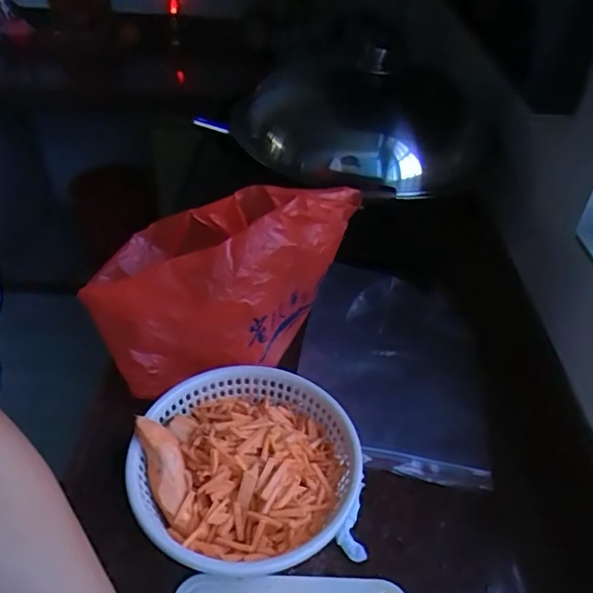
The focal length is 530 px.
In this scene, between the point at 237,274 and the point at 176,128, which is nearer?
the point at 237,274

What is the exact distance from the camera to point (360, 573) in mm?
507

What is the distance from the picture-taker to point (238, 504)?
0.492 meters

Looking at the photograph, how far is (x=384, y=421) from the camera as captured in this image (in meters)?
0.643

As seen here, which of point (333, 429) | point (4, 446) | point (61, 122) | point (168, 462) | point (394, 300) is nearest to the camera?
point (4, 446)

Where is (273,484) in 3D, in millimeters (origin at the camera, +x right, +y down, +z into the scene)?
(-21, 175, 491)

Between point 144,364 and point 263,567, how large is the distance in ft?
0.908

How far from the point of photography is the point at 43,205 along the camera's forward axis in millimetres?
2016

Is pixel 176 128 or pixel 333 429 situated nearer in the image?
pixel 333 429

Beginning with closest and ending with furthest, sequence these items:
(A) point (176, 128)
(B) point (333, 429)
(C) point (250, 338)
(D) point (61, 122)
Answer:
(B) point (333, 429) < (C) point (250, 338) < (A) point (176, 128) < (D) point (61, 122)

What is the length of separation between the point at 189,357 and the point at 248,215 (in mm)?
182

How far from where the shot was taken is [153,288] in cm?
59.8

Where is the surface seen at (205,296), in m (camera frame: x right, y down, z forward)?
(-0.100, 0.000, 0.583)

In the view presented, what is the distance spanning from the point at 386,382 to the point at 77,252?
1738mm

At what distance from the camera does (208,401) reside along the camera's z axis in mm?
594

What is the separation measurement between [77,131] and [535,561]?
187.3 cm

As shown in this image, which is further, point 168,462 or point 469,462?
point 469,462

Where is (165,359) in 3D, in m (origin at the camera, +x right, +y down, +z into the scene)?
(-0.152, 0.073, 0.610)

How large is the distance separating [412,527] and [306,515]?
133 mm

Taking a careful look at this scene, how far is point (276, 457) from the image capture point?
50.4cm

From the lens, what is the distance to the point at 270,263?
1.939 feet

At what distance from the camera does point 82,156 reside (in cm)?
189.8

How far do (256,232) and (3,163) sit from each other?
1743 mm
